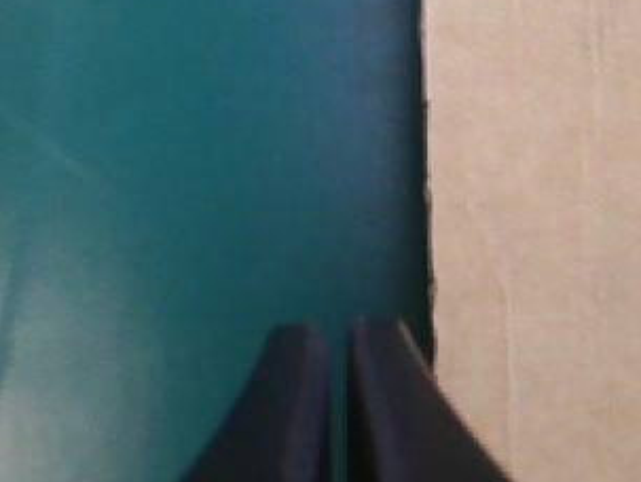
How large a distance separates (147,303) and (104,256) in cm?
1.6

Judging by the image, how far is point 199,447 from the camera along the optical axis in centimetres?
25.8

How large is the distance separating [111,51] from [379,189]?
0.077m

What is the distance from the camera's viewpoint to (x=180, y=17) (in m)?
0.263

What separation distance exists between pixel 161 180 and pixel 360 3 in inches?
2.65

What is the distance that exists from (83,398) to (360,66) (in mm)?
106

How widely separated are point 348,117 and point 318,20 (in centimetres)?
2.6

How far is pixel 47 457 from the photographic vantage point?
261 millimetres

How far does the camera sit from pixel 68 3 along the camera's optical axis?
26.6cm

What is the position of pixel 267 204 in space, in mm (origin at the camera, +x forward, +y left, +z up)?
(259, 13, 9)

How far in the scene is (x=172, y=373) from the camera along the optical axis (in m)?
0.259

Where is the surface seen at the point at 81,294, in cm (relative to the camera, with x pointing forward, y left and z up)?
(26.2, 5.9, -1.3)

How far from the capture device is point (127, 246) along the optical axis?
0.261 m

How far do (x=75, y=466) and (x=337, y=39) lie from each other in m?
0.122

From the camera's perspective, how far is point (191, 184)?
0.261 metres

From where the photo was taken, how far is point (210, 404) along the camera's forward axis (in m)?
0.258

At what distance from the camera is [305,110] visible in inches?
10.22

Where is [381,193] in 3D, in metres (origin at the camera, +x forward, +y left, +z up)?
(0.257, -0.015, 0.012)
